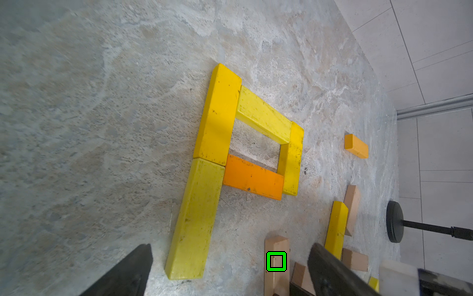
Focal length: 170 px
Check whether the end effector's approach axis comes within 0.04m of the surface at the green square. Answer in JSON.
{"estimate": false}
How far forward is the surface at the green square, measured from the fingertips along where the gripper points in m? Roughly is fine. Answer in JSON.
{"estimate_m": 0.05}
